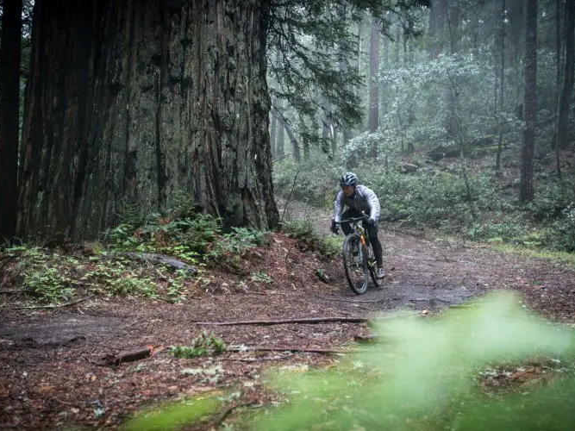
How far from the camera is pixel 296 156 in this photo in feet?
86.2

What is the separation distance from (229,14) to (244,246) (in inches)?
164

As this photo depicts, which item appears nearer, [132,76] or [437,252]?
[132,76]

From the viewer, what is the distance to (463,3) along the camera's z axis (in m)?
29.6

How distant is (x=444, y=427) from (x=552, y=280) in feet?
28.2

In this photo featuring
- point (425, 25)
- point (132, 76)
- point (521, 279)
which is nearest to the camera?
point (132, 76)

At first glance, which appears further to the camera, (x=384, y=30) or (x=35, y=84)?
(x=384, y=30)

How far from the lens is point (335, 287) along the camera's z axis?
8.46m

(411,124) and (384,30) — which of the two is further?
(411,124)

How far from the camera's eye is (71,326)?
4.46 m

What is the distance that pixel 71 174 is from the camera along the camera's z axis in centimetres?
794

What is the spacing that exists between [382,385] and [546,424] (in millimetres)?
884

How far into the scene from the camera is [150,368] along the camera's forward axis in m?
3.19

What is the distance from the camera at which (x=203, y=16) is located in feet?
25.9

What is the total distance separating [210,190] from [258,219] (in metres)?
1.10

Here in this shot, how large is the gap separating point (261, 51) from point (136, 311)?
21.6 ft

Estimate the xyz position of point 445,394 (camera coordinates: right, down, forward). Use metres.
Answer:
(0.79, 0.90, 2.34)

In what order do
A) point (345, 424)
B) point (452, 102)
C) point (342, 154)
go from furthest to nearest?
point (342, 154) > point (452, 102) > point (345, 424)

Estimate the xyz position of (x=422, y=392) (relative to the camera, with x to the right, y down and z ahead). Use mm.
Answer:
(681, 892, 2339)

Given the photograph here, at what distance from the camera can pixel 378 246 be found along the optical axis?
905 centimetres

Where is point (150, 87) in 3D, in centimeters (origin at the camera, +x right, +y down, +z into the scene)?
(-230, -214, 767)

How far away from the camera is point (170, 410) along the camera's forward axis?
2.32 m

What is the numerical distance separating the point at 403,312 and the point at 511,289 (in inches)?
124
